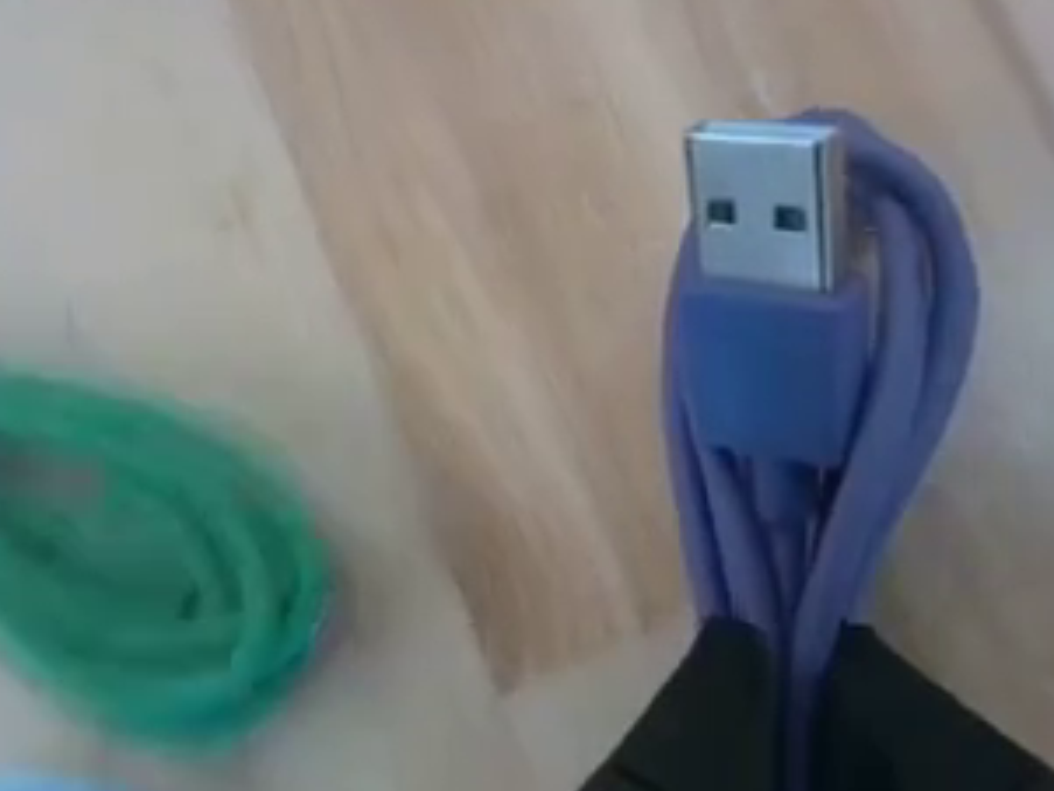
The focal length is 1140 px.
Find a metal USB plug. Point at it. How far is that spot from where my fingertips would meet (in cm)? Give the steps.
Where the fingertips would meet: pixel (790, 666), depth ≈ 10.9 cm
Metal USB plug: pixel (761, 166), depth ≈ 9.5 cm
Ahead = object depth - fingertip depth = 9.5 - 10.9 = -1.4 cm
Right of the fingertips ≈ -0.4 cm
Down from the fingertips ≈ -4.4 cm
Total distance = sqrt(ahead^2 + right^2 + down^2) = sqrt((-1.4)^2 + (-0.4)^2 + (-4.4)^2) = 4.6 cm
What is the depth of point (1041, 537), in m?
0.112
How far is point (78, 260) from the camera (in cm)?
13.5
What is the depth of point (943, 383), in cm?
10.3
